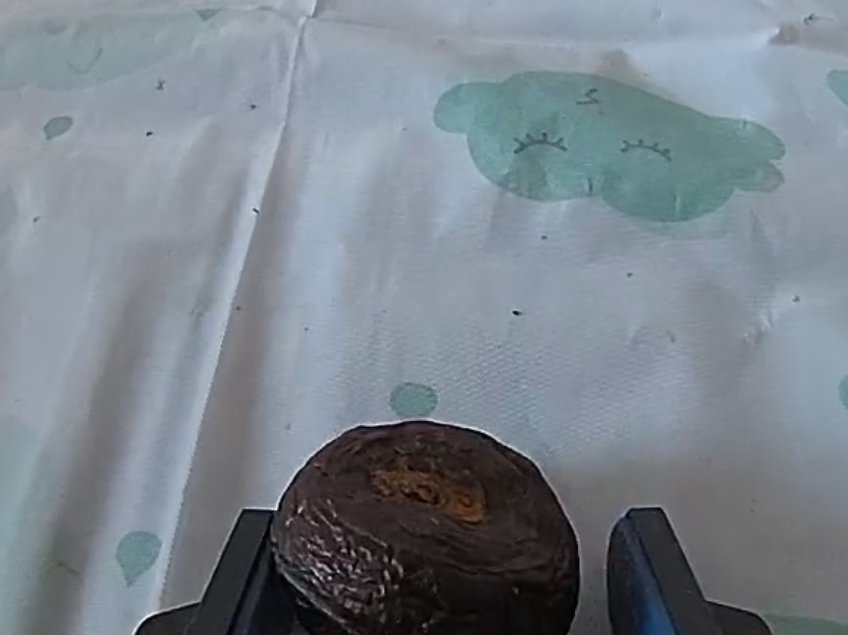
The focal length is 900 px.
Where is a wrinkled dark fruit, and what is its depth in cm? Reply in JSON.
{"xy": [424, 550], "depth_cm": 9.8}
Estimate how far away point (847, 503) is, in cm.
13.0
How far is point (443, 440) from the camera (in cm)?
10.9
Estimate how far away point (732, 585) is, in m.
0.122
